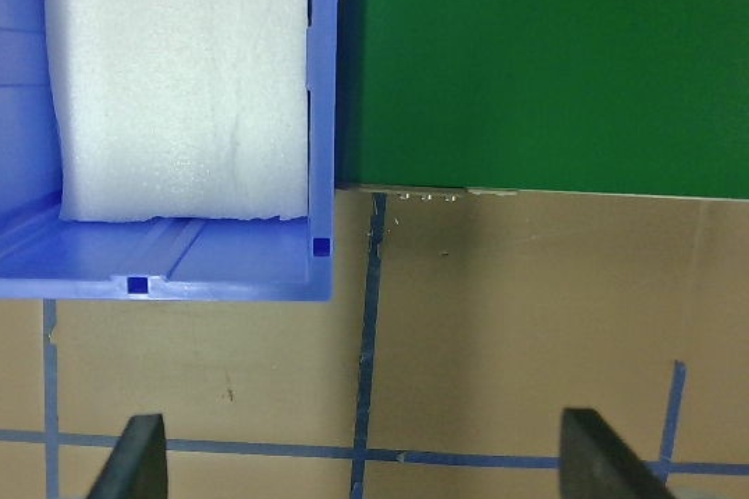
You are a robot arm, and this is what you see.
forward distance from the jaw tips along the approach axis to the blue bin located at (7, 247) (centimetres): 21.2
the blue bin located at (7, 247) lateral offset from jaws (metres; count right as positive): -0.187
